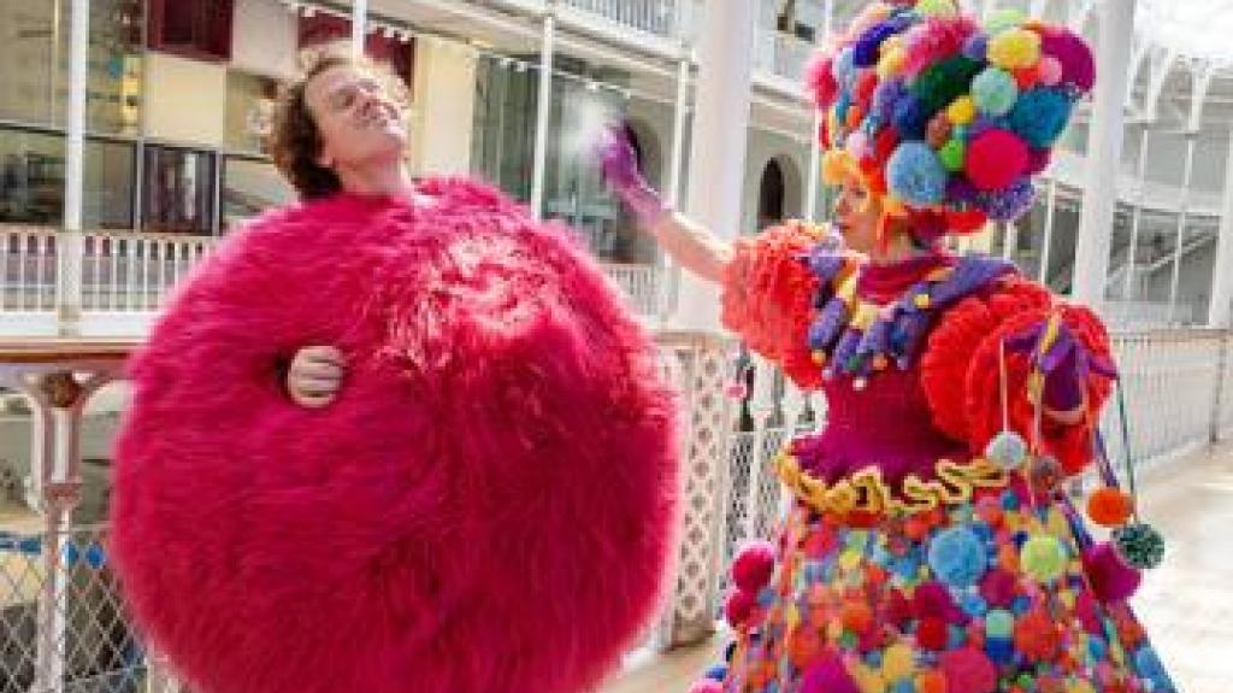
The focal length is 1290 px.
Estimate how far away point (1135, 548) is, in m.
1.425
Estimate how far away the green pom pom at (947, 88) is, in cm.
155.8
